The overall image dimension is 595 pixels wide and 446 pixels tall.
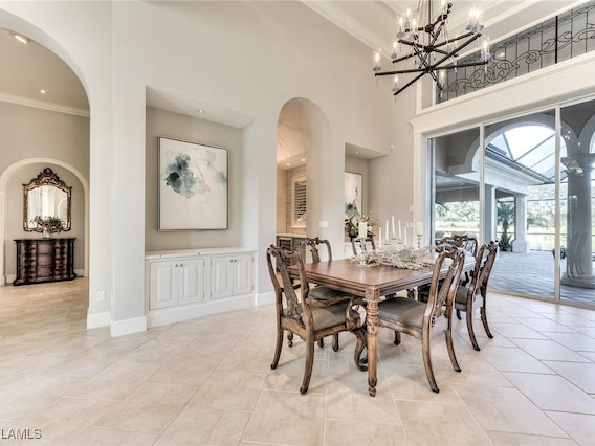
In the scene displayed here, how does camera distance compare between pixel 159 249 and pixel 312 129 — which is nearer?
pixel 159 249

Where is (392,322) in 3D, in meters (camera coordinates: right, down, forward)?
(0.75, 0.79, 2.15)

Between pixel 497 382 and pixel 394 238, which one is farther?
pixel 394 238

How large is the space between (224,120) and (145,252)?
2104 millimetres

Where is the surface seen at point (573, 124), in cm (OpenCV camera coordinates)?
(401, -144, 391)

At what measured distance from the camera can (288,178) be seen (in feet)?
24.6

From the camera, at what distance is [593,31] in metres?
3.87

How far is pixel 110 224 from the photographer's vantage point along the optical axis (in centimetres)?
326

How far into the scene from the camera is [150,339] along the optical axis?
2.85 meters

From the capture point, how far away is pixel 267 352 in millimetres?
2539

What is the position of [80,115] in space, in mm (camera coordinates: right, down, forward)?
(-4500, -2230, 5839)

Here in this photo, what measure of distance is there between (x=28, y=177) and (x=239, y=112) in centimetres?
497

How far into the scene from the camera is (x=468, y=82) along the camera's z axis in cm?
503

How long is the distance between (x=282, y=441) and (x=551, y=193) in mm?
5006

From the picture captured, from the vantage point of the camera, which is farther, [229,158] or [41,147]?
[41,147]

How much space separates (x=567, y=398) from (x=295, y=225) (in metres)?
5.79

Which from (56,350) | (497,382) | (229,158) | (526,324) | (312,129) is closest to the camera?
(497,382)

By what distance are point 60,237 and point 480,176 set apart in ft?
27.4

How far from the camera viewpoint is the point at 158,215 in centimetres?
365

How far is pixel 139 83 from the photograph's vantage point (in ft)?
10.1

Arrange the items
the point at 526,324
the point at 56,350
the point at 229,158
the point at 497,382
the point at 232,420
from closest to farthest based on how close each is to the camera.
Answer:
the point at 232,420 → the point at 497,382 → the point at 56,350 → the point at 526,324 → the point at 229,158

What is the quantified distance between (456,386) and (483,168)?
4.14m

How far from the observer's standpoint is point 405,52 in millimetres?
5711
